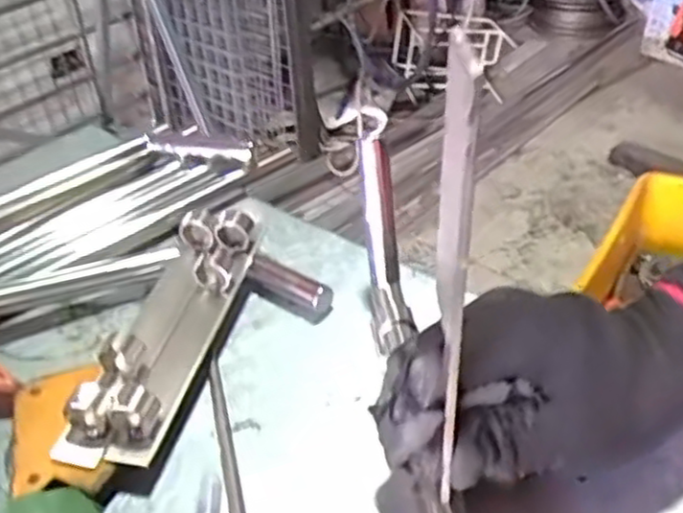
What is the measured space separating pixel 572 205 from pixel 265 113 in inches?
38.09

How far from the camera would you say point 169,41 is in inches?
87.03

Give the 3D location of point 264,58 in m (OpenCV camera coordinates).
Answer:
(-0.229, -0.592, 2.172)

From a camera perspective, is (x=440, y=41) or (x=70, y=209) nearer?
(x=70, y=209)

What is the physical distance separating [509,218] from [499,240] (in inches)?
3.97

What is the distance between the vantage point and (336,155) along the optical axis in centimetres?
236.0

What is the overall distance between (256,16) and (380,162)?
179.2 cm

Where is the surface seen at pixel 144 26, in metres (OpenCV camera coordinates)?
(-0.649, -0.756, 2.394)

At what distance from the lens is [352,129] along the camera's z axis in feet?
8.03

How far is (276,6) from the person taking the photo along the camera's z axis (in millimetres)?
2108

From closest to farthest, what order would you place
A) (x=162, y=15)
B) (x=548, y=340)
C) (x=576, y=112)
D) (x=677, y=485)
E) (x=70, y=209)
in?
(x=548, y=340) → (x=677, y=485) → (x=70, y=209) → (x=162, y=15) → (x=576, y=112)

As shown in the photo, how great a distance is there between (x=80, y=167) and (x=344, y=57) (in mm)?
2334

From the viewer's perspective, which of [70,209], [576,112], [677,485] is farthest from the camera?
[576,112]

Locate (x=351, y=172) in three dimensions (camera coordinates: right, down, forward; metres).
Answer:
(0.030, -0.267, 2.303)

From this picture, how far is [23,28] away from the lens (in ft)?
6.81

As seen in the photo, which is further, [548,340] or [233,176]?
[233,176]

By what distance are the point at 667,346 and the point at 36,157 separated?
541 mm

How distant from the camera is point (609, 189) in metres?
2.16

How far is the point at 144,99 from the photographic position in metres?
2.56

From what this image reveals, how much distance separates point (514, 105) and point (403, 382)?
8.099 ft

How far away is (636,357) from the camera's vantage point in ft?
1.02

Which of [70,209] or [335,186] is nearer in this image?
[70,209]

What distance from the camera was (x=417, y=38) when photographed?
263.7 cm
